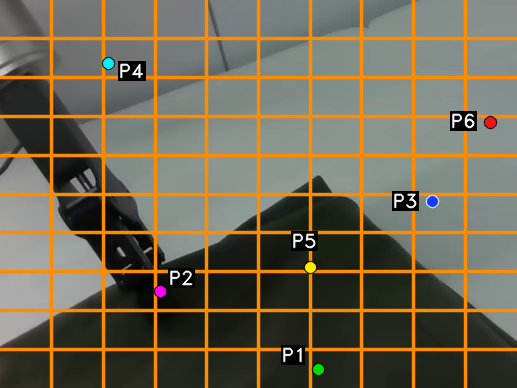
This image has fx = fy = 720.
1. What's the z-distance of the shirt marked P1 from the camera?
That's 36.8 cm.
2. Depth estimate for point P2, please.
44.7 cm, roughly.
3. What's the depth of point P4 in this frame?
I'd estimate 75.2 cm.
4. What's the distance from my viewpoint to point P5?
43.4 cm from the camera.
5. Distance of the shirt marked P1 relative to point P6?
Close to 27.4 cm.
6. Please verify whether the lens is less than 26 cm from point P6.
no
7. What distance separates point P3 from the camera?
47.5 cm.
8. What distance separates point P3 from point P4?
My estimate is 41.0 cm.
